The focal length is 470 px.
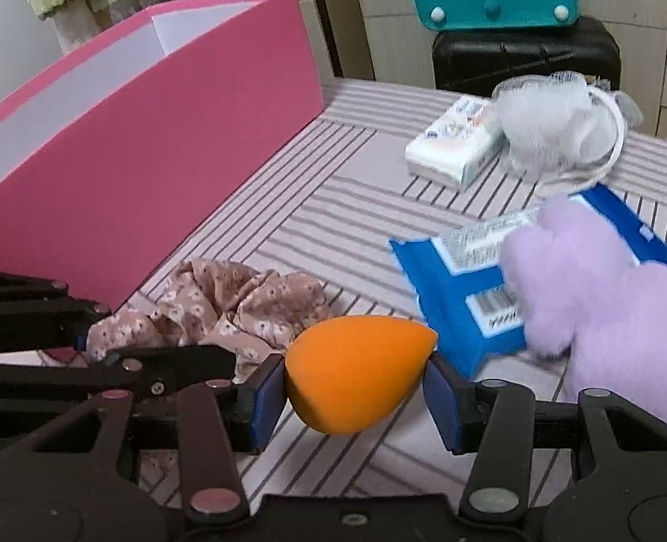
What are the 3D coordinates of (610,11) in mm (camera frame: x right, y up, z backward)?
(567, 535, -742)

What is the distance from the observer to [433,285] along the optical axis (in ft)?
0.683

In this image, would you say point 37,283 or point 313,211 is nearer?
point 37,283

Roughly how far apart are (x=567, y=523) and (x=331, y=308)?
0.189m

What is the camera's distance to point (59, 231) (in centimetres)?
21.9

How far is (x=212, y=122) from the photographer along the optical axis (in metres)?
0.285

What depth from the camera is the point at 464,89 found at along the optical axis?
2.612 feet

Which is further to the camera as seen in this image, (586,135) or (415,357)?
(586,135)

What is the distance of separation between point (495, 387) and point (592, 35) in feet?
2.758

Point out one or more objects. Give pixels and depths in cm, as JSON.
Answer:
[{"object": "orange sponge", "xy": [355, 371], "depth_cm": 13.2}]

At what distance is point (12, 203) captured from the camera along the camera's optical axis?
0.192m

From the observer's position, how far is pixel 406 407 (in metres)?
0.188

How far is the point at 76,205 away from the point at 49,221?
18 millimetres

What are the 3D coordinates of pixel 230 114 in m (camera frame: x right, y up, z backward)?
(-0.069, 0.103, -0.295)

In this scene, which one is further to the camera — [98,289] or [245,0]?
[245,0]

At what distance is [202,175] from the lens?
0.962ft

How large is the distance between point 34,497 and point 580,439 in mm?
93

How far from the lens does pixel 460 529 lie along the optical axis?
5.1 cm
